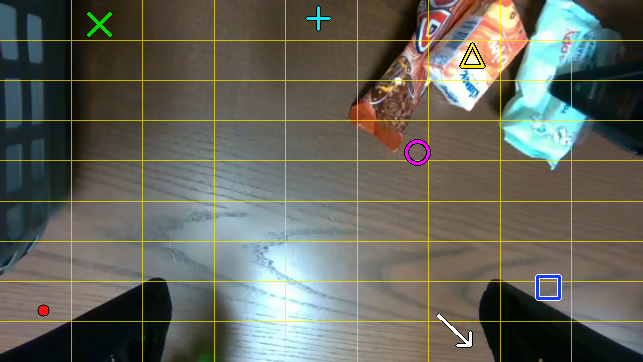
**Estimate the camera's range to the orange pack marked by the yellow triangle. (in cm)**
23.5

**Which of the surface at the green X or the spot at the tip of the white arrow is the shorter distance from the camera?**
surface at the green X

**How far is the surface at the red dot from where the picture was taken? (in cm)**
27.8

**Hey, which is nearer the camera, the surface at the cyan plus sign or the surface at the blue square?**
surface at the cyan plus sign

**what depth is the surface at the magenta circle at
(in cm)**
29.3

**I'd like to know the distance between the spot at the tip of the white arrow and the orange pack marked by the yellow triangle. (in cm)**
30.2

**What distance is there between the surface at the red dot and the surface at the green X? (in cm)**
24.2

